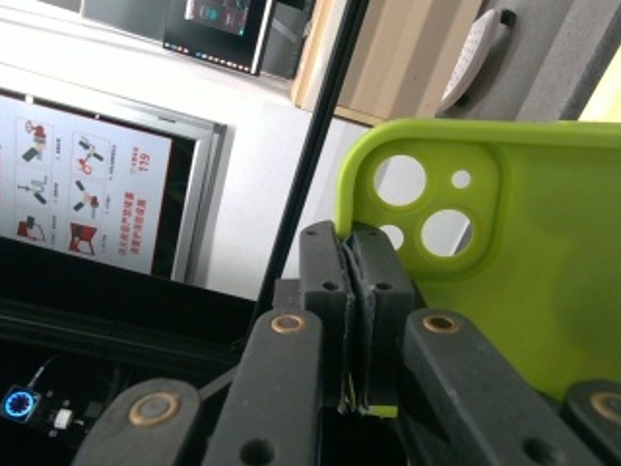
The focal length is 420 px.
Input: does the spot at pixel x=127, y=70 exceed 0.57 m in distance from the camera
Write 1 for yes and 0 for no.
Output: 1
Input: Please compare the spot at pixel x=292, y=350 and the wall poster at x=66, y=189 and say which is nearer to the camera.
Output: Looks like the spot at pixel x=292, y=350.
Input: Depth reading at the spot at pixel x=78, y=185?
Output: It's 1.2 m away.
